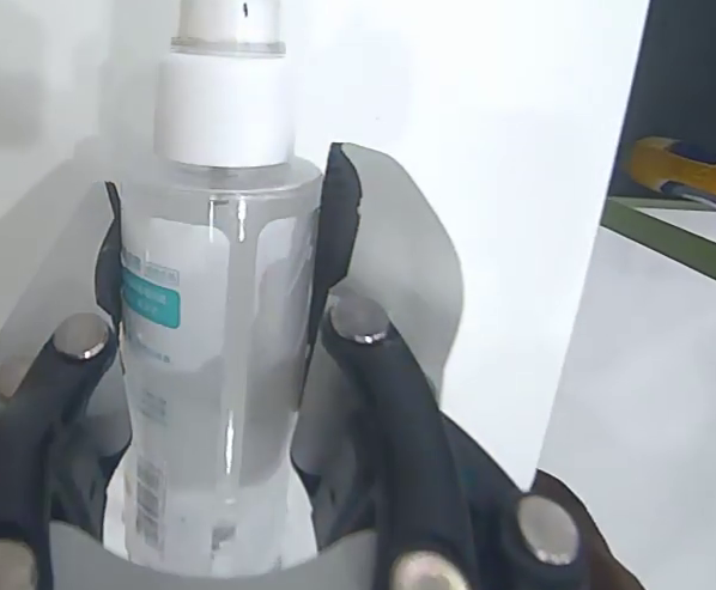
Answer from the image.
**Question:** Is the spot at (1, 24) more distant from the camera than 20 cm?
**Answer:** no

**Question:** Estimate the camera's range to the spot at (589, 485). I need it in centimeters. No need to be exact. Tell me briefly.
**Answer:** Somewhere near 112 cm.

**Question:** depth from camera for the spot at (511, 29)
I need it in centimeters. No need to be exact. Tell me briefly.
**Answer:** The spot at (511, 29) sits about 16 cm away.

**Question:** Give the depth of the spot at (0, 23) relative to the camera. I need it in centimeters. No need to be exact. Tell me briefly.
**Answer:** Close to 12 cm.

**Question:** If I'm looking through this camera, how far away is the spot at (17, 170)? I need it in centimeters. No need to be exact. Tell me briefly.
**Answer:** It's about 14 cm away.

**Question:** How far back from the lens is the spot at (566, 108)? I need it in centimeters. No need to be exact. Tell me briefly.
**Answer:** 17 cm or so.

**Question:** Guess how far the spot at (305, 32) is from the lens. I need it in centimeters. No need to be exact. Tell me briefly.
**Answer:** Around 14 cm.

